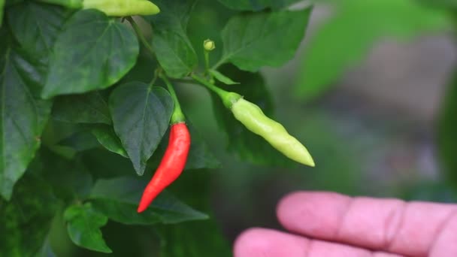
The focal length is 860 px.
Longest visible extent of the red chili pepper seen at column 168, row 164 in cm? 3.5
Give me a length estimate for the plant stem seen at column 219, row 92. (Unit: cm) 1.9
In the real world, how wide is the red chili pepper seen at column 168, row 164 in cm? 0.8
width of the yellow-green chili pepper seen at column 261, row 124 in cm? 0.7
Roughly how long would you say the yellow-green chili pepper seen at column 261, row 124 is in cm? 5.4
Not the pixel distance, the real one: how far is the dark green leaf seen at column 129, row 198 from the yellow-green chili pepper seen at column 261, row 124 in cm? 7.1
